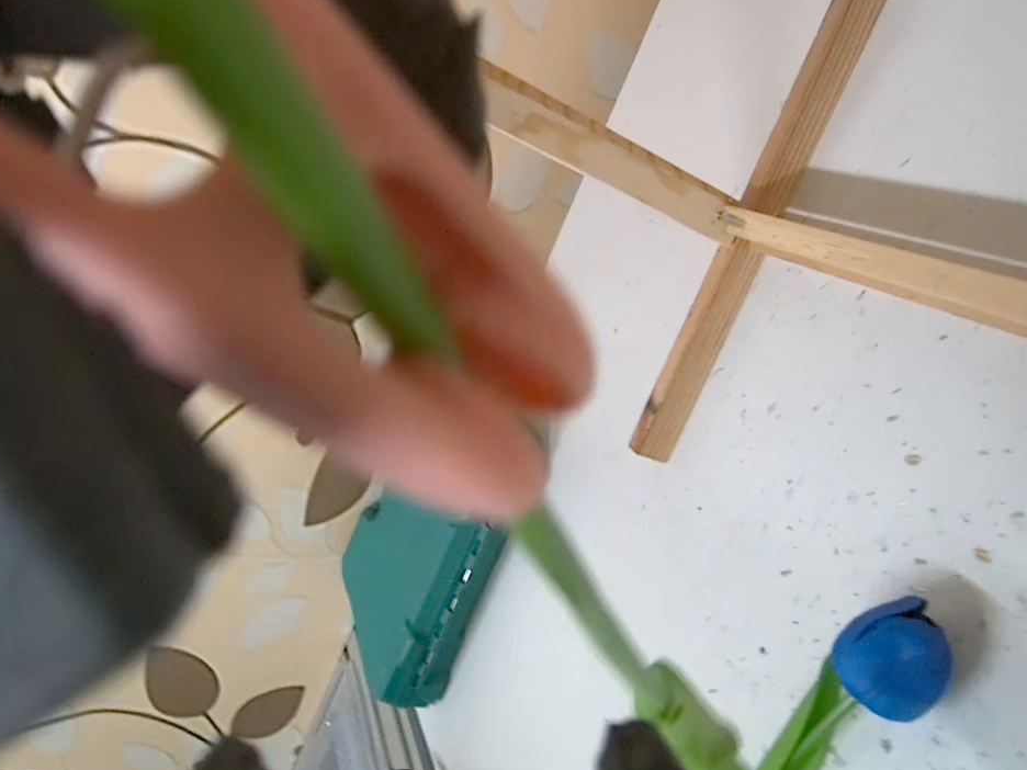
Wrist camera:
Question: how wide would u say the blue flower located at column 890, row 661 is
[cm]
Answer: 4.0cm.

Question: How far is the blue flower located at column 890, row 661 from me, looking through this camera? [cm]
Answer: 27.3cm.

